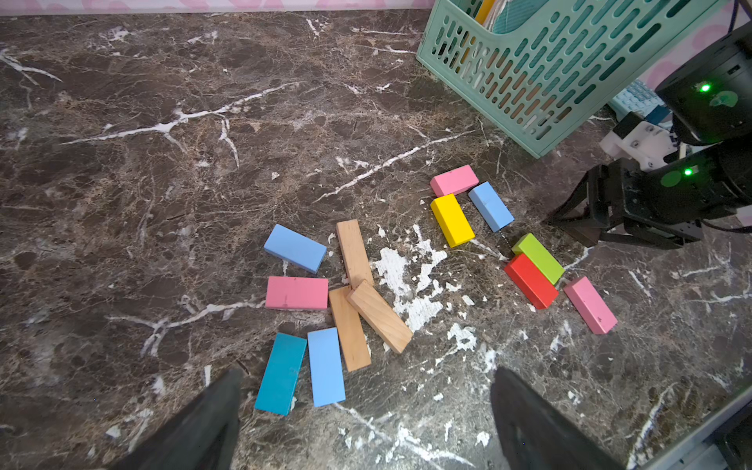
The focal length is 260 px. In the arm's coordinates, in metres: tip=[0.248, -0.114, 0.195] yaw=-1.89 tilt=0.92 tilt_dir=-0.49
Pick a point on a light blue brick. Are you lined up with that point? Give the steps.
Light blue brick: at (326, 366)
Where the gripper would land if lowered vertically: (328, 371)
Error right in the picture ≈ -0.003 m
Error up in the picture ≈ 0.003 m
Picture right, in the arm's axes = (cos(yaw), sin(yaw)) = (cos(-1.89), sin(-1.89)) = (-0.314, -0.949)
Picture up, in the arm's axes = (-sin(yaw), cos(yaw)) = (0.949, -0.314)
Move = error right × picture right + error up × picture up = -0.003 × (-0.314, -0.949) + 0.003 × (0.949, -0.314) = (0.004, 0.002) m
New position = tip + move = (0.248, -0.114) + (0.004, 0.002) = (0.252, -0.112) m
Distance to move = √(0.004² + 0.002²) = 0.004 m
Lined up (within 0.02 m)? 0.004 < 0.02, so yes
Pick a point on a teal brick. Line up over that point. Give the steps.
Teal brick: at (281, 371)
Where the gripper would land if lowered vertically: (328, 371)
Error right in the picture ≈ -0.043 m
Error up in the picture ≈ -0.001 m
Picture right, in the arm's axes = (cos(yaw), sin(yaw)) = (cos(-1.89), sin(-1.89)) = (-0.314, -0.949)
Picture up, in the arm's axes = (-sin(yaw), cos(yaw)) = (0.949, -0.314)
Move = error right × picture right + error up × picture up = -0.043 × (-0.314, -0.949) + (-0.001) × (0.949, -0.314) = (0.013, 0.041) m
New position = tip + move = (0.248, -0.114) + (0.013, 0.041) = (0.261, -0.073) m
Distance to move = √(0.013² + 0.041²) = 0.043 m
Already lined up (within 0.02 m)? 0.043 ≥ 0.02, so no
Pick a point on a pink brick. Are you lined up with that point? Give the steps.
Pink brick: at (453, 179)
Where the gripper would land if lowered vertically: (328, 371)
Error right in the picture ≈ 0.154 m
Error up in the picture ≈ 0.214 m
Picture right, in the arm's axes = (cos(yaw), sin(yaw)) = (cos(-1.89), sin(-1.89)) = (-0.314, -0.949)
Picture up, in the arm's axes = (-sin(yaw), cos(yaw)) = (0.949, -0.314)
Move = error right × picture right + error up × picture up = 0.154 × (-0.314, -0.949) + 0.214 × (0.949, -0.314) = (0.155, -0.213) m
New position = tip + move = (0.248, -0.114) + (0.155, -0.213) = (0.403, -0.327) m
Distance to move = √(0.155² + (-0.213)²) = 0.263 m
Lined up (within 0.02 m)? 0.263 ≥ 0.02, so no
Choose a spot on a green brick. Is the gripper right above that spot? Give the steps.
Green brick: at (537, 258)
Where the gripper would land if lowered vertically: (328, 371)
Error right in the picture ≈ 0.255 m
Error up in the picture ≈ 0.116 m
Picture right, in the arm's axes = (cos(yaw), sin(yaw)) = (cos(-1.89), sin(-1.89)) = (-0.314, -0.949)
Picture up, in the arm's axes = (-sin(yaw), cos(yaw)) = (0.949, -0.314)
Move = error right × picture right + error up × picture up = 0.255 × (-0.314, -0.949) + 0.116 × (0.949, -0.314) = (0.030, -0.278) m
New position = tip + move = (0.248, -0.114) + (0.030, -0.278) = (0.278, -0.392) m
Distance to move = √(0.030² + (-0.278)²) = 0.280 m
Lined up (within 0.02 m)? 0.280 ≥ 0.02, so no
